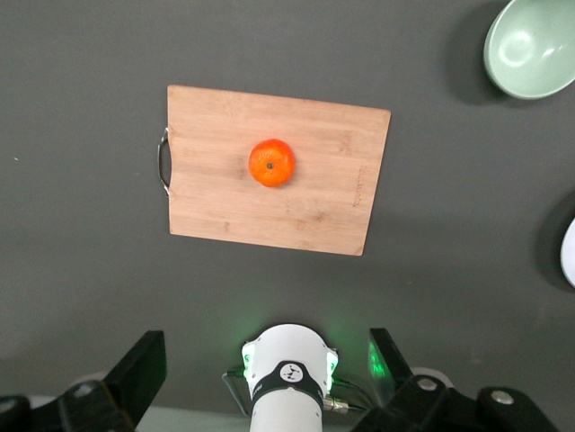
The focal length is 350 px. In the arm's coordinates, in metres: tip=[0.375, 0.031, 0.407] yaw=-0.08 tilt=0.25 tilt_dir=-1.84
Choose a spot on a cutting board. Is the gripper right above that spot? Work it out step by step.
Cutting board: pixel (318, 211)
Spot straight below the gripper: (295, 174)
Error right in the picture ≈ 0.036 m
Error up in the picture ≈ -0.063 m
Picture right, in the arm's axes = (cos(yaw), sin(yaw)) = (cos(-0.08), sin(-0.08)) = (0.997, -0.080)
Picture up, in the arm's axes = (-sin(yaw), cos(yaw)) = (0.080, 0.997)
Move = error right × picture right + error up × picture up = 0.036 × (0.997, -0.080) + (-0.063) × (0.080, 0.997) = (0.031, -0.066) m
Goal = tip + move = (0.375, 0.031) + (0.031, -0.066) = (0.406, -0.035) m
Distance to move = √(0.031² + (-0.066)²) = 0.073 m
Lined up (within 0.02 m)? 0.073 ≥ 0.02, so no
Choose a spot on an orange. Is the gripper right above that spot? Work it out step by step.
Orange: pixel (272, 159)
Spot straight below the gripper: (295, 174)
Error right in the picture ≈ -0.030 m
Error up in the picture ≈ 0.032 m
Picture right, in the arm's axes = (cos(yaw), sin(yaw)) = (cos(-0.08), sin(-0.08)) = (0.997, -0.080)
Picture up, in the arm's axes = (-sin(yaw), cos(yaw)) = (0.080, 0.997)
Move = error right × picture right + error up × picture up = -0.030 × (0.997, -0.080) + 0.032 × (0.080, 0.997) = (-0.027, 0.034) m
Goal = tip + move = (0.375, 0.031) + (-0.027, 0.034) = (0.348, 0.065) m
Distance to move = √((-0.027)² + 0.034²) = 0.043 m
Lined up (within 0.02 m)? 0.043 ≥ 0.02, so no
